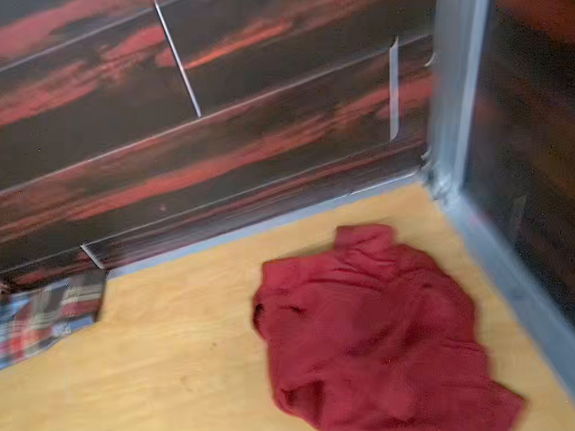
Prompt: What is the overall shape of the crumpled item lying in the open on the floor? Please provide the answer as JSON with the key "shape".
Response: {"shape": "irregular"}

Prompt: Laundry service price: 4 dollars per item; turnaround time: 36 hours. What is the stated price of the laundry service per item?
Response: 4 dollars per item

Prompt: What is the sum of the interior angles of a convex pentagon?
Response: The interior angles of a convex pentagon sum to 540 degrees.

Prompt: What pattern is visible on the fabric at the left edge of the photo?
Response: A plaid pattern

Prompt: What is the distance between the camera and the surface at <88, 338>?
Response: roughly 43.8 cm

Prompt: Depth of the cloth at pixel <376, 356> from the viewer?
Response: roughly 30.1 cm

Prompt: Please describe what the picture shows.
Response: The picture shows a crumpled red cloth and part of a plaid fabric on a light wood-coloured surface, bordered by dark panels with reddish streaks and grey edging.

